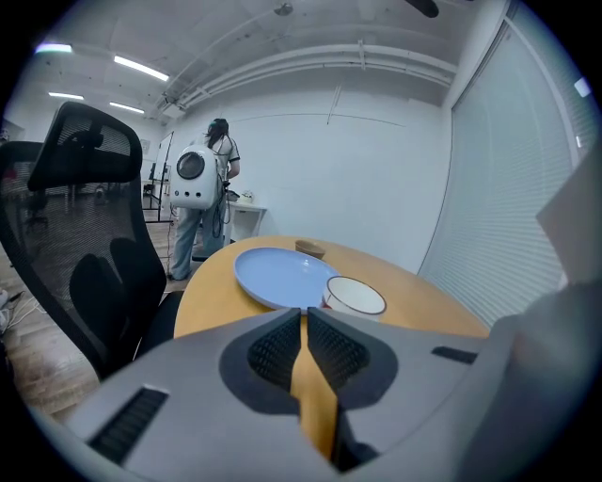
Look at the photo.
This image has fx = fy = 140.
Q1. Where along the depth axis is the surface at 415,229, counting from the camera? Answer in a sentence.
A1. The surface at 415,229 sits about 1.19 m away.

Q2. How far from the surface at 400,170 is the person at 188,233? Tell me briefly.
A2. Roughly 2.10 m.

